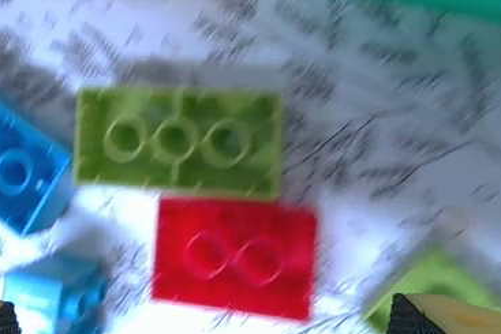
- The green brick at (178,142): which way does the small blue brick at (55,311) have to move to get there, right or left?
- Right
- Which side of the red brick at (235,255) are the gripper jaws on in the image, right or left?
- Left
- vertically in the picture, does the green brick at (178,142) go down or up to reach the small blue brick at (55,311)?
- Down
